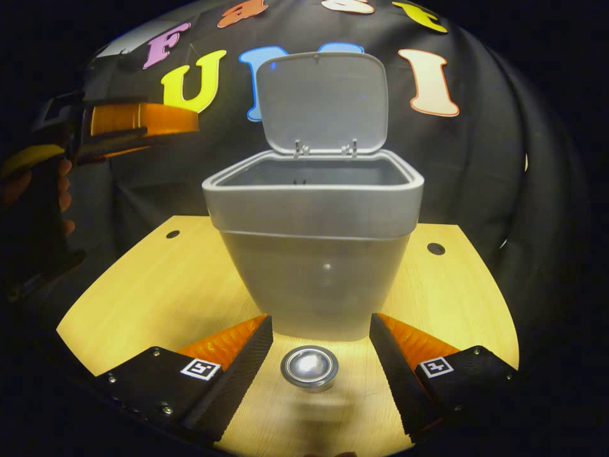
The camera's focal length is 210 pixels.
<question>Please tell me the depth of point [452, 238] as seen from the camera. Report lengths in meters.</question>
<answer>0.471 m.</answer>
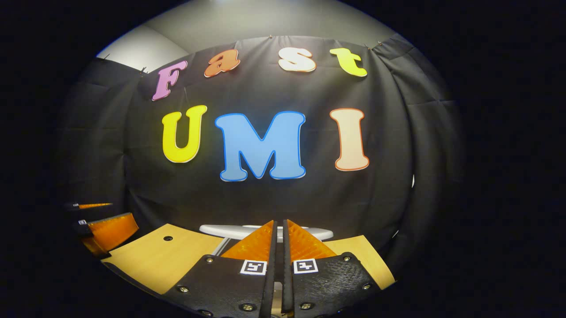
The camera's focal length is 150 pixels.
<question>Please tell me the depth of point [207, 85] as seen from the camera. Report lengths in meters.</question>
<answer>0.494 m.</answer>
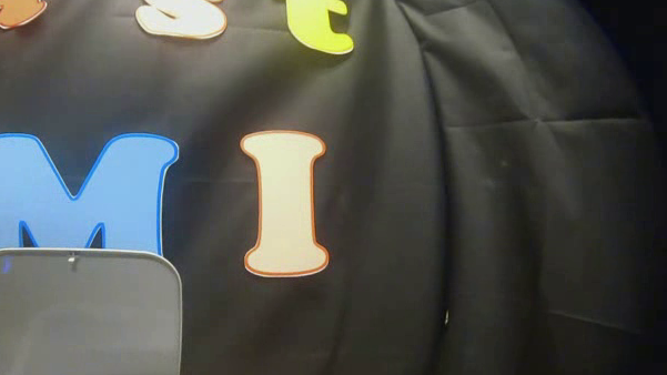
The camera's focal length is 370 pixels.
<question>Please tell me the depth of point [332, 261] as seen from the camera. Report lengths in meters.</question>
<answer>0.646 m.</answer>
